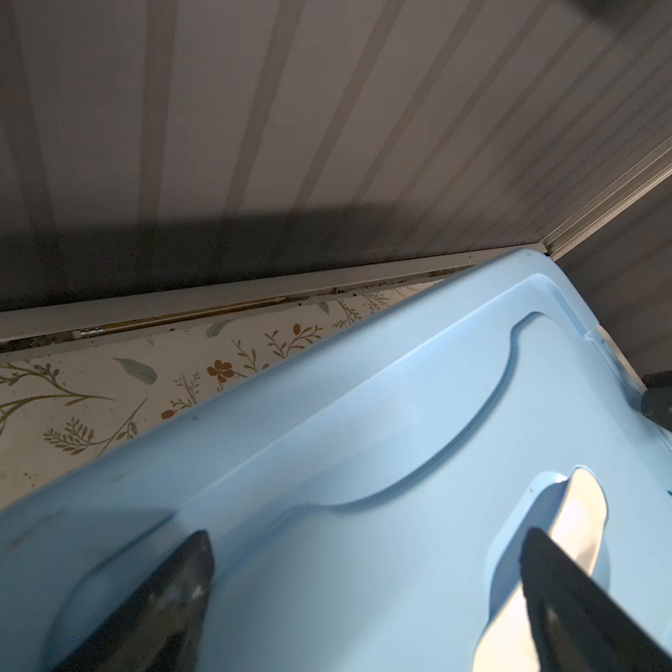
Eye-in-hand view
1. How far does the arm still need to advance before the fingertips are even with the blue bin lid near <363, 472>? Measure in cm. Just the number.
3.7
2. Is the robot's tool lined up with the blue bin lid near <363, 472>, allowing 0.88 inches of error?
Yes.
